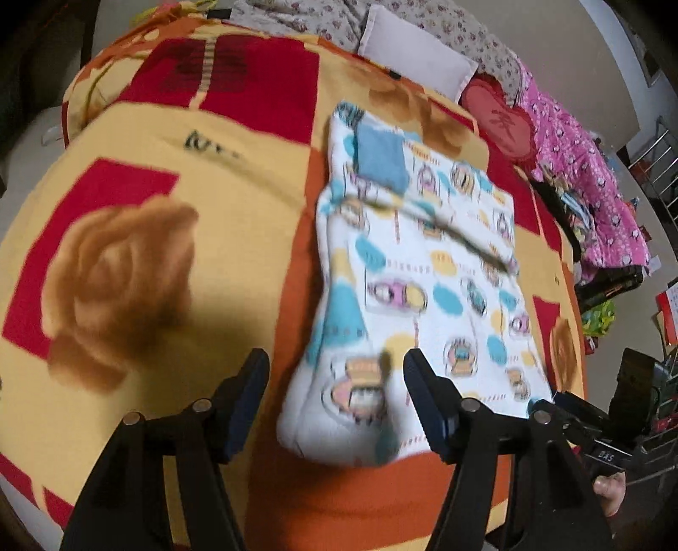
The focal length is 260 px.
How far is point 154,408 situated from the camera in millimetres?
92

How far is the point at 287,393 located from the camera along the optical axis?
113mm

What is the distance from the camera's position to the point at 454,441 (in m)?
0.07

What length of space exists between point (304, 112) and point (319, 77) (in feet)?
0.16

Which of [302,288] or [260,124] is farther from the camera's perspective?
[260,124]

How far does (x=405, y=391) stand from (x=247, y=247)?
12.3cm

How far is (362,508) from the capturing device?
0.354 ft

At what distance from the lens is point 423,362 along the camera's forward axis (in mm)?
100

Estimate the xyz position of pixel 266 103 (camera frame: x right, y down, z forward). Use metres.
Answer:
(-0.071, -0.184, 0.210)

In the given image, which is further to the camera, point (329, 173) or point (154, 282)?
point (329, 173)

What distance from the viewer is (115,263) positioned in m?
0.11

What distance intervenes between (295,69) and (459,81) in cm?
73.5

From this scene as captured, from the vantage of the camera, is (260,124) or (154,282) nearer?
(154,282)

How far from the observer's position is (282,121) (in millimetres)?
210

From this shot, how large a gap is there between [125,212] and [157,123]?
105 millimetres

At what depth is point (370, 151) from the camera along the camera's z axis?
0.20 meters

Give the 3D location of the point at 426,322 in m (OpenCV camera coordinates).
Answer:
(0.055, 0.023, 0.153)
